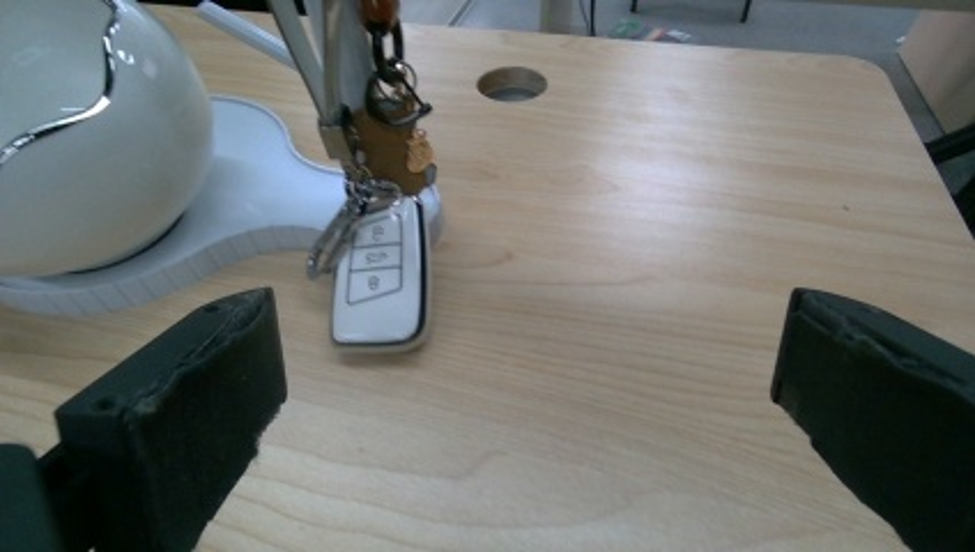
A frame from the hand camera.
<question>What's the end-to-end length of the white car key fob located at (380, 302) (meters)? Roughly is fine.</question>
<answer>It measures roughly 0.06m.</answer>
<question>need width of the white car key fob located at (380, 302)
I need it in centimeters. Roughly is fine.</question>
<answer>Approximately 4cm.</answer>
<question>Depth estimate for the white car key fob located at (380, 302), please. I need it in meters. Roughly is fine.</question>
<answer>That's 0.20m.</answer>
